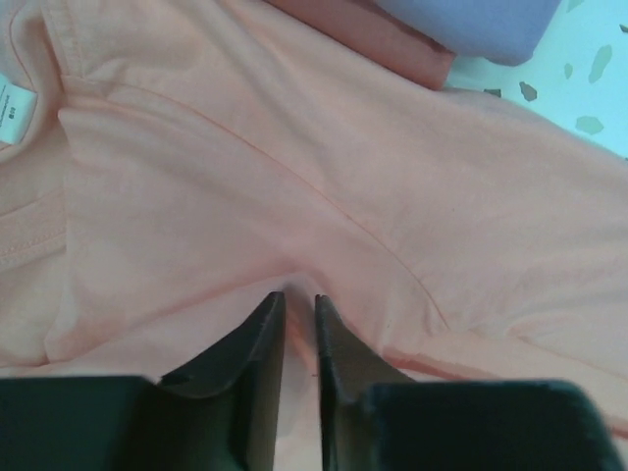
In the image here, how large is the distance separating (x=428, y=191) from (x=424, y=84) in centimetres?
5.3

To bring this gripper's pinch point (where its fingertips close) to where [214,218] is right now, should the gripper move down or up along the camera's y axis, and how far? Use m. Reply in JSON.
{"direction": "up", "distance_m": 0.035}

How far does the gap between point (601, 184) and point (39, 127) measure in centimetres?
27.3

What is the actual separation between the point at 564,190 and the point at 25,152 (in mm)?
263

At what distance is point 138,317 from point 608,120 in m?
0.262

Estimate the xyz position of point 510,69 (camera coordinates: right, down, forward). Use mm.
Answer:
(93, -83, 185)

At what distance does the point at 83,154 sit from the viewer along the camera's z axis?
0.188 m

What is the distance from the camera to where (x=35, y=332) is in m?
0.209

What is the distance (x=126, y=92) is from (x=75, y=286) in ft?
0.342

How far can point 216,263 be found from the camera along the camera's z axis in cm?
20.3

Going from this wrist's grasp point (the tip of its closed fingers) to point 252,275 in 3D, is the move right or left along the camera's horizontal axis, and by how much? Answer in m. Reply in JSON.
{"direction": "left", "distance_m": 0.028}

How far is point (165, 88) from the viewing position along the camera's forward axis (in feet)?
0.604

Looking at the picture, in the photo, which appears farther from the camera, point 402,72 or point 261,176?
point 261,176

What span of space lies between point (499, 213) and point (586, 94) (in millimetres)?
70

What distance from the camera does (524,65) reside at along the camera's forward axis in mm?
185

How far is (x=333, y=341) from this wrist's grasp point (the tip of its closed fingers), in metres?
0.054

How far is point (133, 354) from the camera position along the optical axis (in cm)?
19.9

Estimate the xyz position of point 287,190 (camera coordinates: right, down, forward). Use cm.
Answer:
(-1.7, -2.5, 19.7)

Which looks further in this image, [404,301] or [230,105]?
[404,301]

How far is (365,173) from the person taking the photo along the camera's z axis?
19.5cm

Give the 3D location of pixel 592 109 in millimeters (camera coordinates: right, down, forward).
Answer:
(135, -64, 188)

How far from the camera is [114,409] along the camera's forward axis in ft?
0.103

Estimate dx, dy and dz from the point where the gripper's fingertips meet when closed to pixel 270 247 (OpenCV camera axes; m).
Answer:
(-0.018, -0.020, 0.054)

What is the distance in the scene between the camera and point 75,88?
0.582 feet

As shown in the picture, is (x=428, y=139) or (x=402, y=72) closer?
(x=402, y=72)
